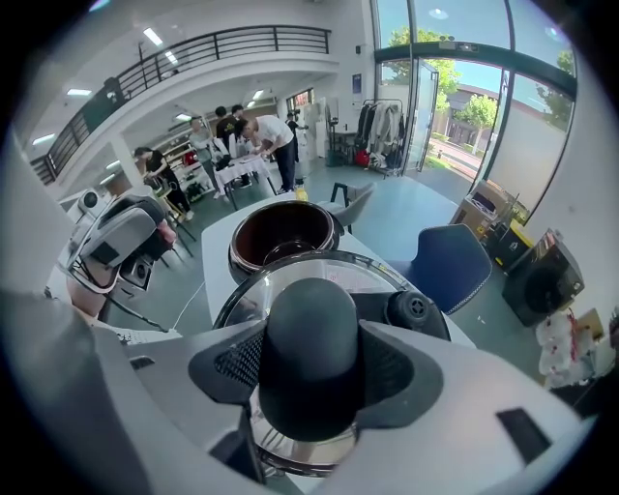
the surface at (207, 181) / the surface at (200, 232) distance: 8.7 feet
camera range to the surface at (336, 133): 12.8 feet
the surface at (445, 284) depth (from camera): 2.4 feet
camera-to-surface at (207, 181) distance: 12.8 feet
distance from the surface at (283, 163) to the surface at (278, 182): 3.5 feet
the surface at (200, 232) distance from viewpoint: 8.2 feet
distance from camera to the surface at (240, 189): 11.8 feet
